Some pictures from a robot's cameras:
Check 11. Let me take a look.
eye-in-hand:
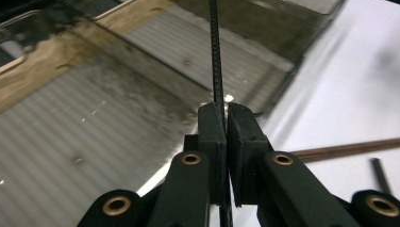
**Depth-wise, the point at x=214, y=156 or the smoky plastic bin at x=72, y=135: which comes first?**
point at x=214, y=156

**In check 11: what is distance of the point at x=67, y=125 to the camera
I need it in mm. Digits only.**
247

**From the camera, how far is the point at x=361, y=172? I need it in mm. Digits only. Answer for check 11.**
237

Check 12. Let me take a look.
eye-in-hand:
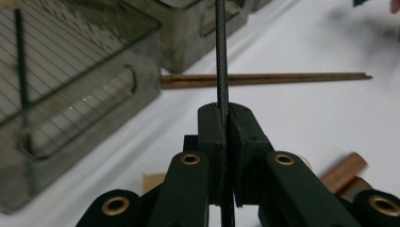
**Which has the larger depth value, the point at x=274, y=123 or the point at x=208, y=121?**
point at x=274, y=123

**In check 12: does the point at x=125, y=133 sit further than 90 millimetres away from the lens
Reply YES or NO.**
YES

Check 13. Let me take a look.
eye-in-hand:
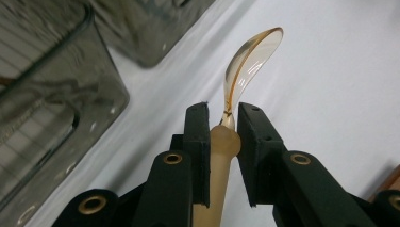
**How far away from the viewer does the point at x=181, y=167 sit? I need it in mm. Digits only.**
67

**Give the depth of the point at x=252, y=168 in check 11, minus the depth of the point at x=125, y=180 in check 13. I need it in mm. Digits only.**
-66

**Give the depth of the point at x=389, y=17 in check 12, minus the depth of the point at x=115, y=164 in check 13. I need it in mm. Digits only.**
228

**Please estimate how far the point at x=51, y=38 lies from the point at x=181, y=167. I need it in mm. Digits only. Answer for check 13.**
157

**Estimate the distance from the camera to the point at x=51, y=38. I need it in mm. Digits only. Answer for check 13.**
165

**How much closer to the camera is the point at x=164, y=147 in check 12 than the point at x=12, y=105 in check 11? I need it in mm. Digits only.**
59

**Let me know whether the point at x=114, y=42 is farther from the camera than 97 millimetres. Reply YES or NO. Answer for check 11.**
YES

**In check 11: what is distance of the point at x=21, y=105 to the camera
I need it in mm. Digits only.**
257

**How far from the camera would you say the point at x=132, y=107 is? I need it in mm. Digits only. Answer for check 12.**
201

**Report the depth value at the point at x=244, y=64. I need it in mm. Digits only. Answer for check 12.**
271

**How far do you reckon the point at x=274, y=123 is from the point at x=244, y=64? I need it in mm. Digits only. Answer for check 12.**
83

